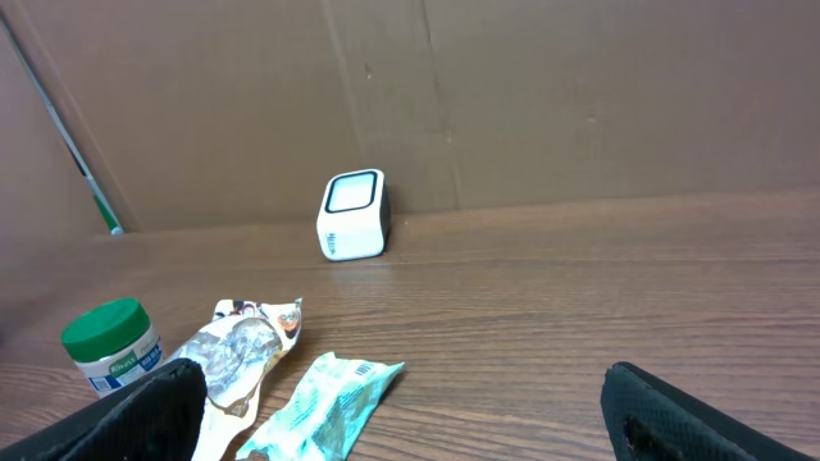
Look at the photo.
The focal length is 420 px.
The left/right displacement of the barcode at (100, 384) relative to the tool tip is 11.1 inches to the left.
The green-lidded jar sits 14.4 inches from the camera.
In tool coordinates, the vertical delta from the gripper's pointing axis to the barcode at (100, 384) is 8.5 inches down.
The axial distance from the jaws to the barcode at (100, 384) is 8.3 inches.
